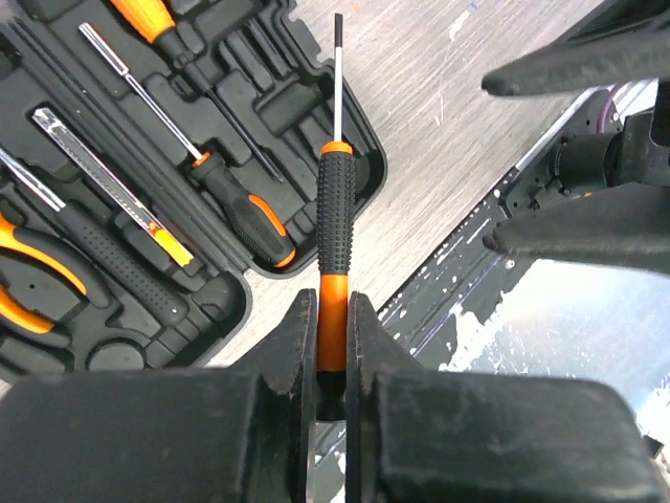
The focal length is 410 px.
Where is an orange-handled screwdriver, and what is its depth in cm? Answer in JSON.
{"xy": [336, 193], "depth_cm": 14.1}
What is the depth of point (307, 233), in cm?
34.0
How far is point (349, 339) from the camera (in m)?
0.098
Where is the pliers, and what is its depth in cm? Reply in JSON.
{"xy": [38, 245], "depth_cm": 24.8}
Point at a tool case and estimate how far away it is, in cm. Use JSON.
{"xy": [257, 55], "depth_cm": 29.2}
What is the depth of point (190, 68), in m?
0.270
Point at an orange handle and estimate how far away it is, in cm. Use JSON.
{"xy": [150, 18], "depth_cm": 25.3}
